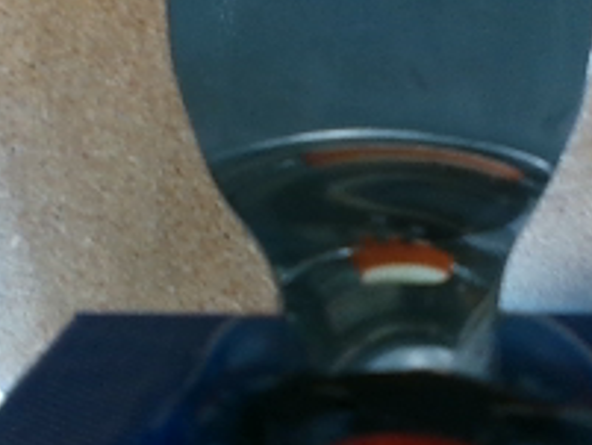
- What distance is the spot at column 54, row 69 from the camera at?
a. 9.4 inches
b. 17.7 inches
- a
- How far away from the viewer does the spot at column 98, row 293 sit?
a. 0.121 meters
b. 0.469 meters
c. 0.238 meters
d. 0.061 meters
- c
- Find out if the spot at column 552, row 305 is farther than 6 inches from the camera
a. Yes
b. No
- a
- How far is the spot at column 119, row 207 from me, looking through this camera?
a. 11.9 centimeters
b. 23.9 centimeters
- b
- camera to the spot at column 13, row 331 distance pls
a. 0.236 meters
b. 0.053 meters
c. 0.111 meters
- a
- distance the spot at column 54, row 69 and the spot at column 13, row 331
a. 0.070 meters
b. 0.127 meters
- a
